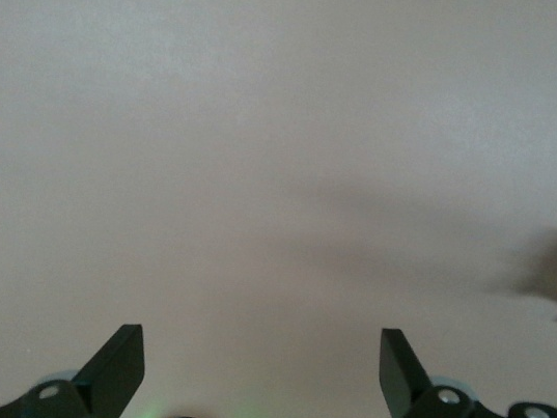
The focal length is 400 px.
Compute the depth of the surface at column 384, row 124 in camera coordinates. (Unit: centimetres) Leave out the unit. 57.9
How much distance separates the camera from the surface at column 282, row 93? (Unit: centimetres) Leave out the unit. 56.8
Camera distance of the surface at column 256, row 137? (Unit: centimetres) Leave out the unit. 58.2
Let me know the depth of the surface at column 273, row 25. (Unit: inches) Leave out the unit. 21.5
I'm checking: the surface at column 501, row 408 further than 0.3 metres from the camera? Yes.
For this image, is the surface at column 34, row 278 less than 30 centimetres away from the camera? No.
